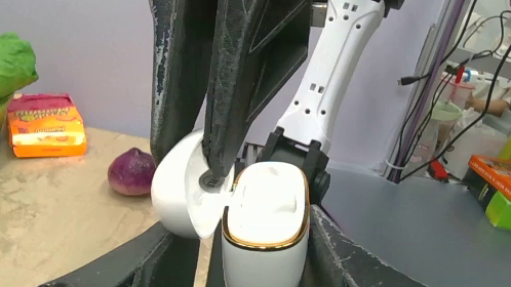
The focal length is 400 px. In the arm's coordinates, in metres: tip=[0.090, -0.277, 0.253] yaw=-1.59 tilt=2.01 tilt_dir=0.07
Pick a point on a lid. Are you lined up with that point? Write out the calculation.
Lid: at (206, 193)
Spot straight below the gripper: below the image
Error right in the image: about -0.015 m
Error up in the image: about -0.023 m, ignoring height (the point only appears above the landing spot because of the viewpoint)
Image right, in the arm's axes = (cos(yaw), sin(yaw)) = (cos(-1.59), sin(-1.59)) = (-0.019, -1.000)
Image up, in the arm's axes = (-sin(yaw), cos(yaw)) = (1.000, -0.019)
Move = error right * image right + error up * image up = -0.015 * (-0.019, -1.000) + (-0.023) * (1.000, -0.019) = (-0.023, 0.015) m
Goal = tip + move = (0.090, -0.277) + (-0.023, 0.015) = (0.067, -0.262) m
Distance to move = sqrt((-0.023)^2 + 0.015^2) = 0.027 m
Lined up (within 0.02 m)? 0.027 >= 0.02, so no
